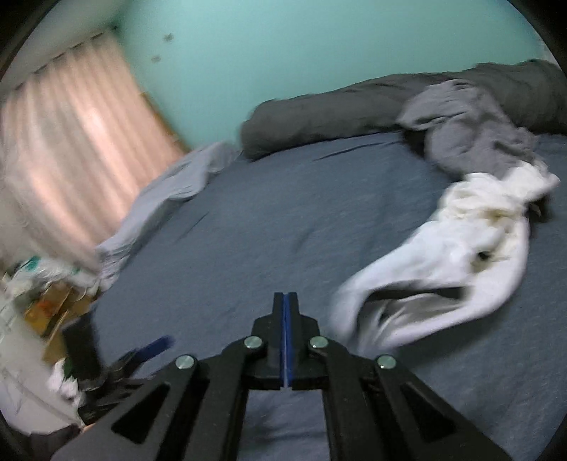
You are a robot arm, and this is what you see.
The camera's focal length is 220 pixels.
1. How far is the point at (213, 75) from me, looking through this camera (m)?
1.087 m
2. I need to know which of the point at (262, 87) and the point at (225, 328) is farther from the camera.
the point at (262, 87)
3. The point at (226, 103) vs the point at (144, 173): is the first one farther from the camera?
no
